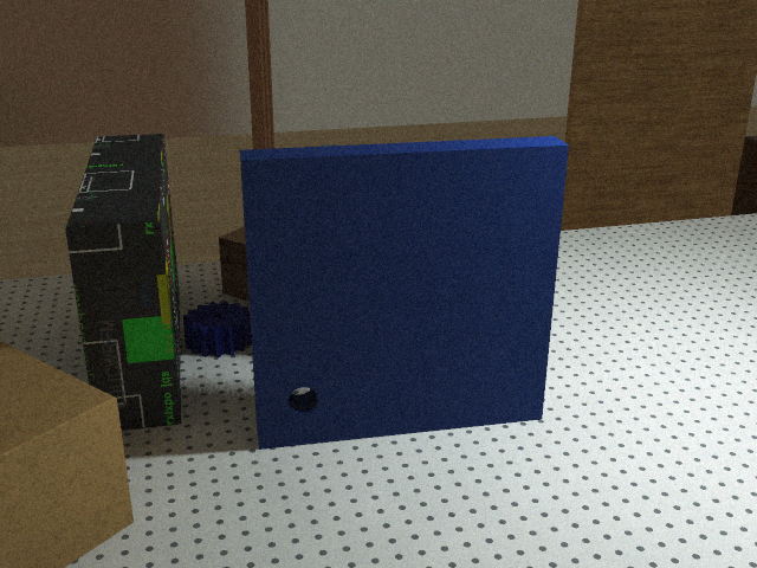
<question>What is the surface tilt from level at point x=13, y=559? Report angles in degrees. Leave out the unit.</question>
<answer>90</answer>
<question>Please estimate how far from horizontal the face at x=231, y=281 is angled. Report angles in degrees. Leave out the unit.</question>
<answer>90</answer>
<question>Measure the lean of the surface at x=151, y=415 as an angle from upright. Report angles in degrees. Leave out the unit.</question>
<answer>0</answer>
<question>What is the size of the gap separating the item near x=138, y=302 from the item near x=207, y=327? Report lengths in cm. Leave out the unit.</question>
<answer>0.4</answer>
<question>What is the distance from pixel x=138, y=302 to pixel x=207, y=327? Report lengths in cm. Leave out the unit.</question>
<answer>12.3</answer>
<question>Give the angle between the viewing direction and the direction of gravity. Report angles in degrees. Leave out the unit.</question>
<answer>66</answer>
